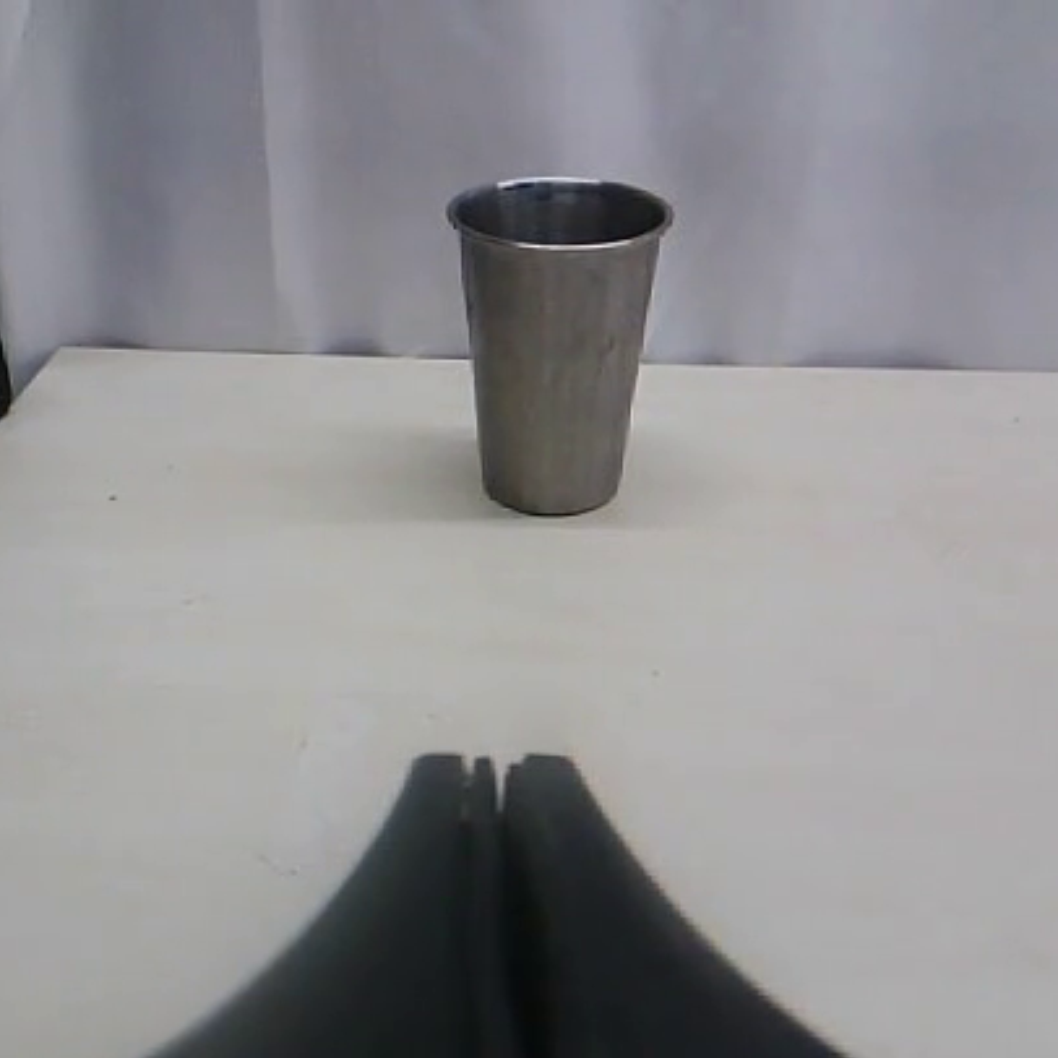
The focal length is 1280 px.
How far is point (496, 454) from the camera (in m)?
0.55
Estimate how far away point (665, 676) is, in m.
0.46
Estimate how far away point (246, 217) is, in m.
0.65
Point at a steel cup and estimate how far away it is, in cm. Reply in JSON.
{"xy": [558, 342], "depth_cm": 49.8}
